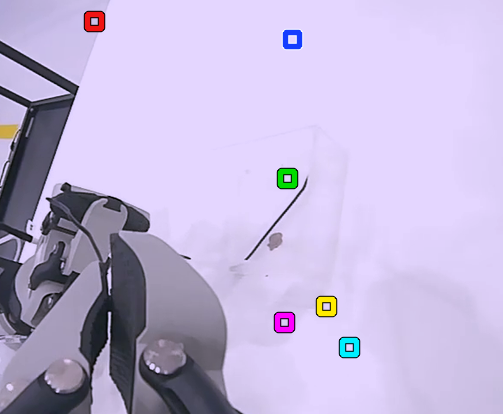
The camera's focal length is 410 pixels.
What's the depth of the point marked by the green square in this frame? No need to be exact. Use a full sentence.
The point marked by the green square is at a depth of 344 mm.
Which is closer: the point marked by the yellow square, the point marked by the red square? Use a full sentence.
Between the point marked by the red square and the point marked by the yellow square, the nearer to the camera turns out to be the point marked by the yellow square.
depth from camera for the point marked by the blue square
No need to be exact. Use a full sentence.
The point marked by the blue square is at a depth of 388 mm.
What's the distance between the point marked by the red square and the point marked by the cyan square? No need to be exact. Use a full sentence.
Going straight from the point marked by the red square to the point marked by the cyan square covers 2159 mm.
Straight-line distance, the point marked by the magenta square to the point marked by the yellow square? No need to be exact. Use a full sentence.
The Euclidean distance from the point marked by the magenta square to the point marked by the yellow square measures 32 mm.
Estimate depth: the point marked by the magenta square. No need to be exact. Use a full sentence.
Looking through the camera, the point marked by the magenta square is about 306 mm away.
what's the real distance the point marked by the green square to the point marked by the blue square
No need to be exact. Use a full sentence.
In the real scene, the point marked by the green square and the point marked by the blue square are separated by 131 mm, point to point.
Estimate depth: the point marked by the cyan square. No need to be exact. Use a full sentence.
The point marked by the cyan square appears at a camera distance of 278 mm.
